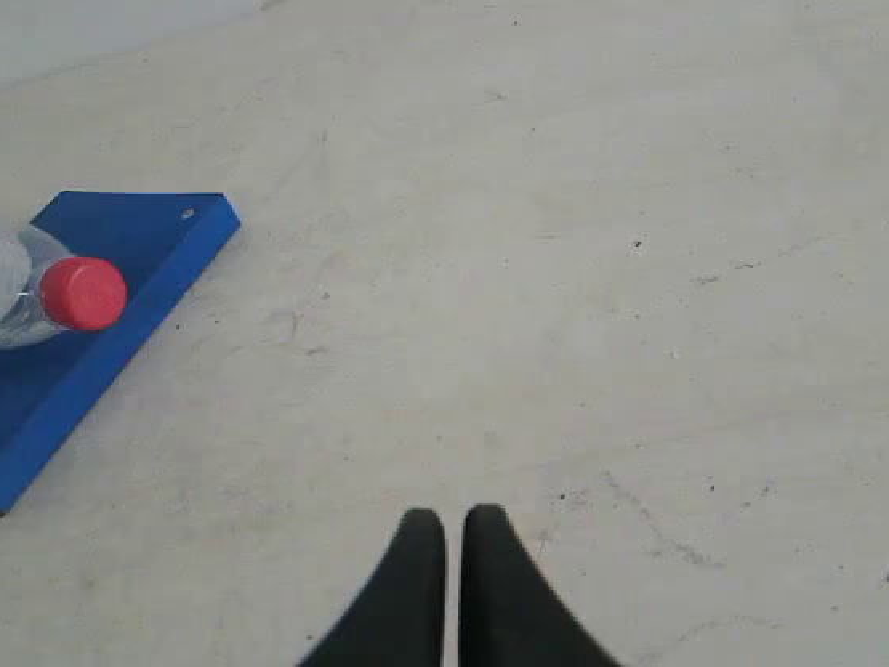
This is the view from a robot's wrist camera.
The gap between the jaw tips and the binder at 66,377 is about 0.31 m.
Measured sideways from the fingers, the position of the bottle at 42,292 is 0.17 m left.
Along where the gripper points, the separation between its tips and the bottle at 42,292 is 0.23 m.
